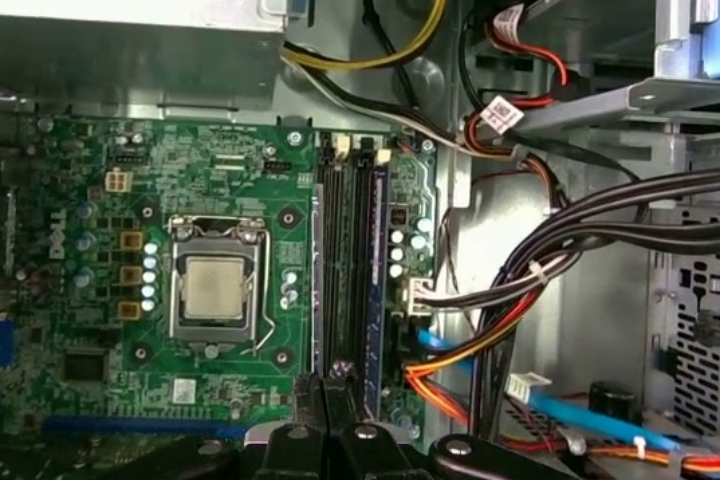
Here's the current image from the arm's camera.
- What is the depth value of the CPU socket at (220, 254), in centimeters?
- 28.1 cm
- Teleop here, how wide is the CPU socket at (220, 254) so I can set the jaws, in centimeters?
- 4.7 cm
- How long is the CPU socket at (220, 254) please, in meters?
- 0.068 m
